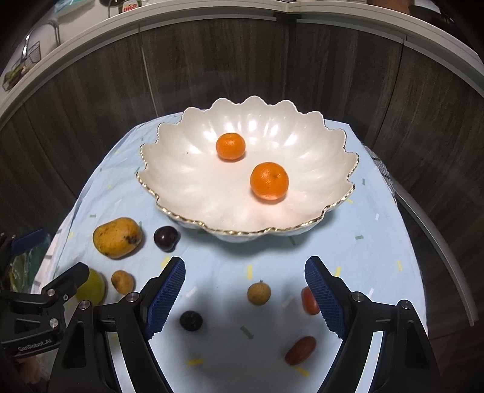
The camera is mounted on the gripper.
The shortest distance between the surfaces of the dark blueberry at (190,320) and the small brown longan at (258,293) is 0.047 m.
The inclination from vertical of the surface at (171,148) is 28°.
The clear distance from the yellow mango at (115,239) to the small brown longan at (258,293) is 0.131 m.
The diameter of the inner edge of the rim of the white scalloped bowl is 0.269 m.
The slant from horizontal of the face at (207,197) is 3°.
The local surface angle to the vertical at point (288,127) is 41°.
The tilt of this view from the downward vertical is 42°.
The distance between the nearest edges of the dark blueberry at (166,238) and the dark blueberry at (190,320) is 0.072 m.
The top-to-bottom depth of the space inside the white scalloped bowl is 0.060 m.
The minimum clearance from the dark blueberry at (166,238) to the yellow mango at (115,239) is 0.018 m.
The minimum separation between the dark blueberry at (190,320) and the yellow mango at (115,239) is 0.092 m.
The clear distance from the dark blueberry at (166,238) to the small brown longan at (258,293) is 0.094 m.
